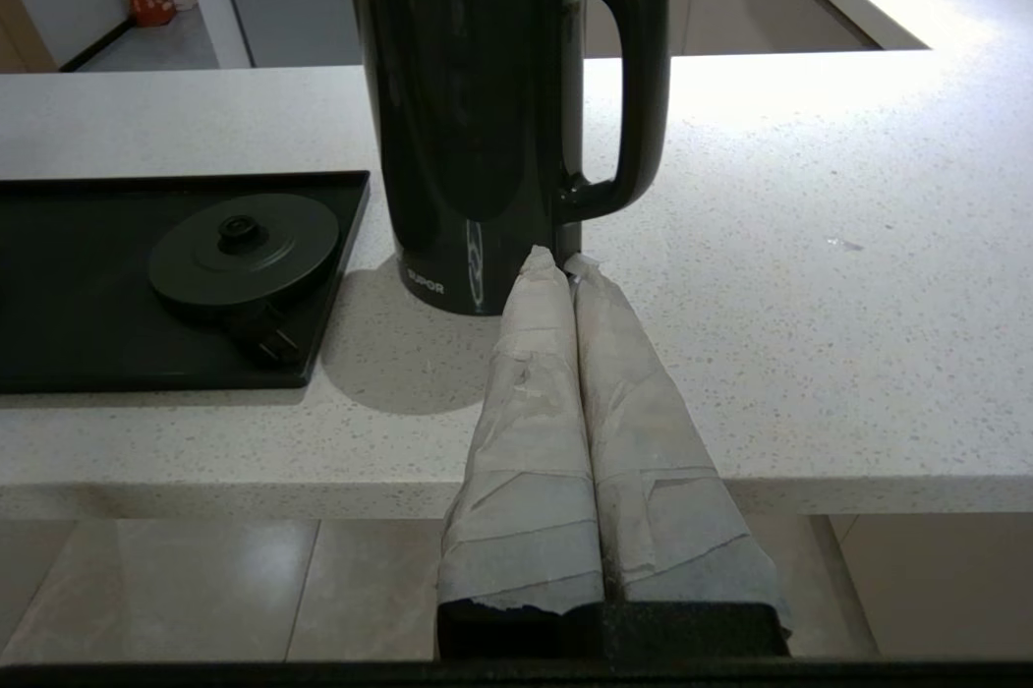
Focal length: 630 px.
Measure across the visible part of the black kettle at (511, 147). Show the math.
Physical span ≈ 16.3 cm
Edges: (379, 147), (661, 147)
Apparent span = 661 - 379 = 282 px
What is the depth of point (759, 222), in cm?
49.6
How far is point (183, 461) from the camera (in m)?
0.356
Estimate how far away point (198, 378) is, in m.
0.388
